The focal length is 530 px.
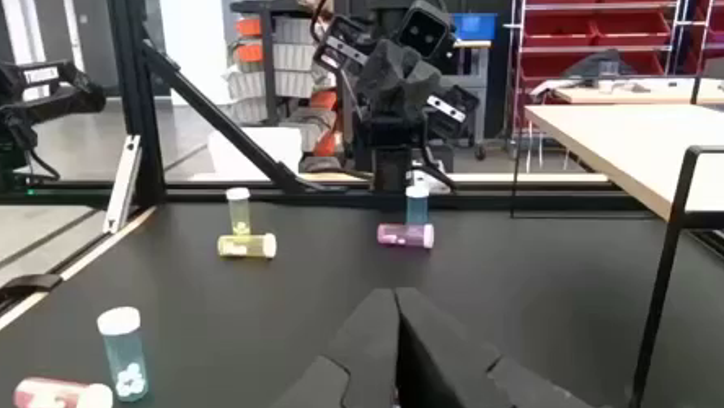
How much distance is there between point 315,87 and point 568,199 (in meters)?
2.21

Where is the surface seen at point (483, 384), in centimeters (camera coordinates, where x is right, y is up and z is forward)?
(1.5, -2.2, 6.5)

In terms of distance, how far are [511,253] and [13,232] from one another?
3130 mm

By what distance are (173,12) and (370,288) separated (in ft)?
17.18

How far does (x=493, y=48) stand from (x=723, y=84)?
2023 mm

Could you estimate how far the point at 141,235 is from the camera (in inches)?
25.97

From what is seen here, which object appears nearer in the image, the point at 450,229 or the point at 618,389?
the point at 618,389

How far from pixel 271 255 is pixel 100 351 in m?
0.21

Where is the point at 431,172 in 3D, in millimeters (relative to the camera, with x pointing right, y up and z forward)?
(99, 45, 767)

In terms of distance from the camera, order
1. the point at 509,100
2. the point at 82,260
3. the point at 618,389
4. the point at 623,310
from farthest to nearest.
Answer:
the point at 509,100 > the point at 82,260 > the point at 623,310 > the point at 618,389

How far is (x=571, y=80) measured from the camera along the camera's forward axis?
9.246 feet

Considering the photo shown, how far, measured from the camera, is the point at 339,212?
2.396ft

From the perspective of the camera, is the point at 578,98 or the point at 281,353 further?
the point at 578,98

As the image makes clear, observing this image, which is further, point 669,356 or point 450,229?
point 450,229

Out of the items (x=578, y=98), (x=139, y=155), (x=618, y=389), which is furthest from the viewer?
(x=578, y=98)

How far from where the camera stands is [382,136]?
2.365ft

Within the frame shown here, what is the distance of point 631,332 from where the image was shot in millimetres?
446

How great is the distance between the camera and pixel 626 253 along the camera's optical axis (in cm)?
60.0

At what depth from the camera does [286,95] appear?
2.75 m

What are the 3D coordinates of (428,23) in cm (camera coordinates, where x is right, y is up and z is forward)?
(7.1, 19.4, 57.7)

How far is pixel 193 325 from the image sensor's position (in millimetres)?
455

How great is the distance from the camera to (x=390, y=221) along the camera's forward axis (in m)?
0.70

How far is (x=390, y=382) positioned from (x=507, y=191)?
2.394ft
